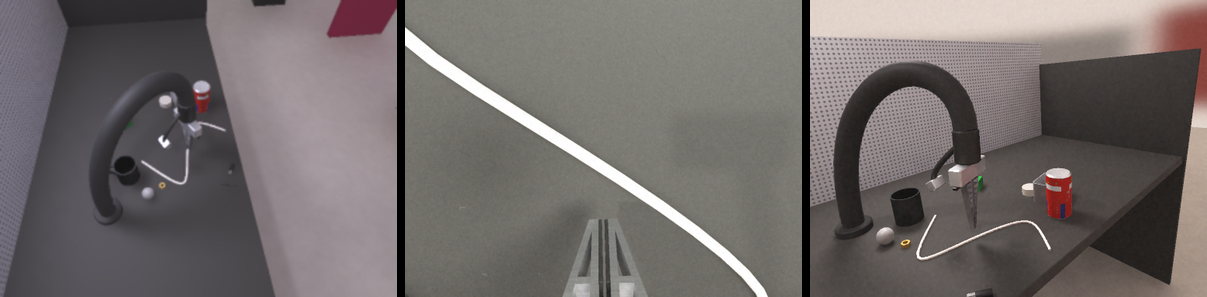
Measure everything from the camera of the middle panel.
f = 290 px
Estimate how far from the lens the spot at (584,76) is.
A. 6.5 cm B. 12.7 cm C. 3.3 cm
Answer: B. 12.7 cm
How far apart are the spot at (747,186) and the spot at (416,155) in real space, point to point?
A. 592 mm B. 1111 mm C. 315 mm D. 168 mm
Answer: D. 168 mm
